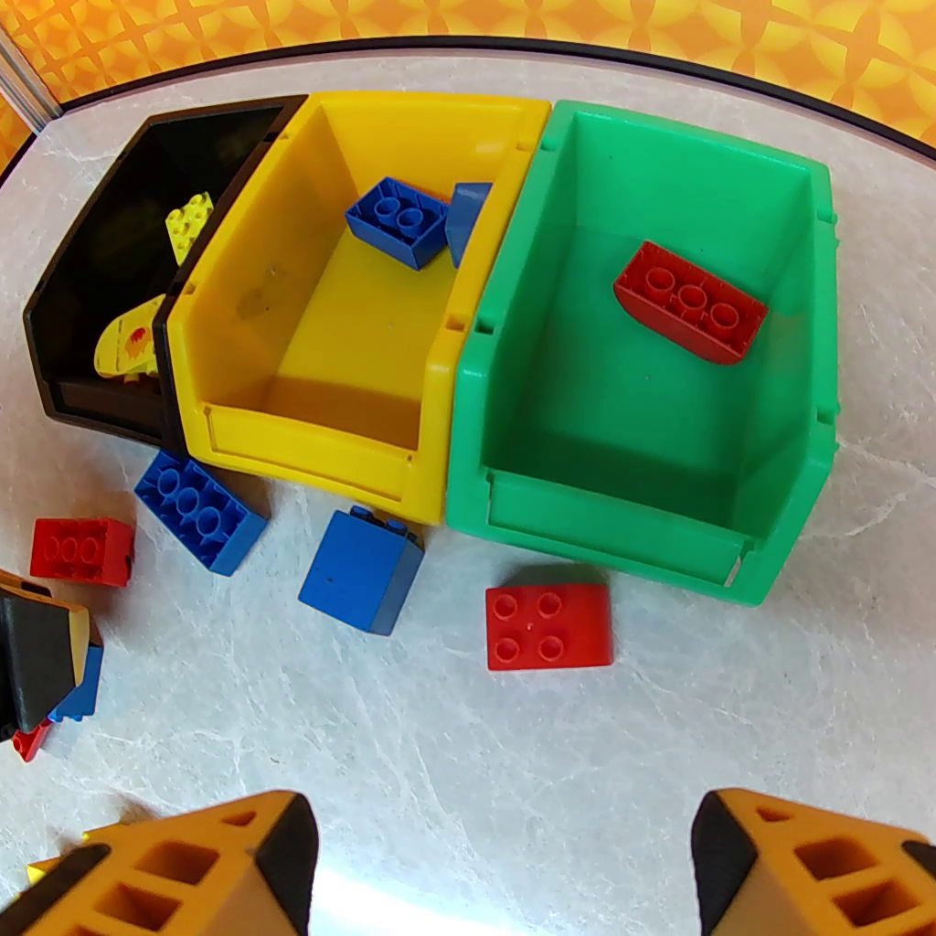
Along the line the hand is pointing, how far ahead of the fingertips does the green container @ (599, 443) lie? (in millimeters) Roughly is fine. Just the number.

179

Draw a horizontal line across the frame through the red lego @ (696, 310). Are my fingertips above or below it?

below

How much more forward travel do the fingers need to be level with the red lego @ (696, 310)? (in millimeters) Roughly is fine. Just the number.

194

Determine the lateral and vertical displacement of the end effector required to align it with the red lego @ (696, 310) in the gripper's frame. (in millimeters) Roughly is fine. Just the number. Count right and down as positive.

+87, -46

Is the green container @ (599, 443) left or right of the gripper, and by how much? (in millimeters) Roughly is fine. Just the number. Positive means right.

+44

